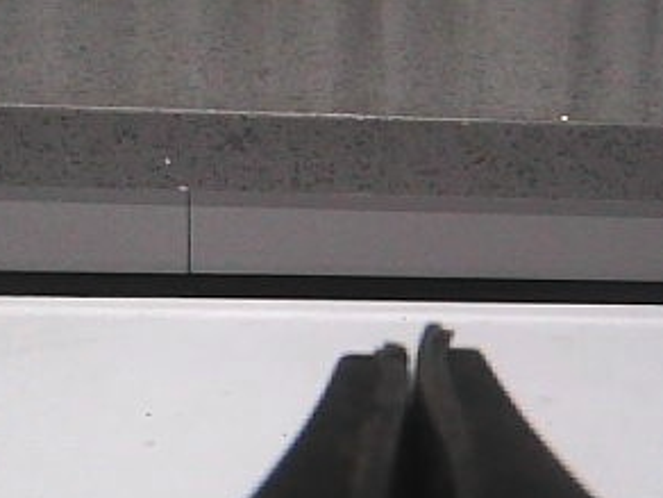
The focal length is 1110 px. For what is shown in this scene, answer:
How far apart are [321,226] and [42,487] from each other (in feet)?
0.605

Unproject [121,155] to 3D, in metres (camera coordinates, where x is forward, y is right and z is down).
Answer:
(0.511, -0.095, -0.042)

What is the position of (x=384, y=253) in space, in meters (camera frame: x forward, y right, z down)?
(0.550, 0.026, 0.002)

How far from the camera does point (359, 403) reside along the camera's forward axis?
109 millimetres

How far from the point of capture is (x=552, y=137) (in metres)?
0.505

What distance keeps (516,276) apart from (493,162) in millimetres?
71

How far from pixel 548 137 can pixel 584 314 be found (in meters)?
0.093

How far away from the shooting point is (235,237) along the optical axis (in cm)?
54.5

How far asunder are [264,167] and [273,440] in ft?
0.428

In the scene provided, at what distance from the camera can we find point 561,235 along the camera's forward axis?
0.543m

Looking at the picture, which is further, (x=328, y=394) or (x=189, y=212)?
(x=189, y=212)

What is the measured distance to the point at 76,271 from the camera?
55.7cm

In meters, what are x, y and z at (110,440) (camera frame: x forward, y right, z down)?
(0.446, -0.085, 0.073)

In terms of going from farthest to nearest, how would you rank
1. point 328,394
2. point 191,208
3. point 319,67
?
point 319,67, point 191,208, point 328,394

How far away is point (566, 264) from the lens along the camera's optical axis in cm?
55.1

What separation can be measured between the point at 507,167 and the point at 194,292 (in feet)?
0.559

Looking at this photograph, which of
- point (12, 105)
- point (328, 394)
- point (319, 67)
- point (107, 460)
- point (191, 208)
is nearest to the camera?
point (328, 394)

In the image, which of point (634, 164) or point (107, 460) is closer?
point (107, 460)

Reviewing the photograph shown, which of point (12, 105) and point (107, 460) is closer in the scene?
point (107, 460)

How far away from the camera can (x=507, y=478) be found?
0.299ft

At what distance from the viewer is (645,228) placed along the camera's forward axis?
54.0cm

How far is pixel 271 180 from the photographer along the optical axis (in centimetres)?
51.5

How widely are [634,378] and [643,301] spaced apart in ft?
0.278
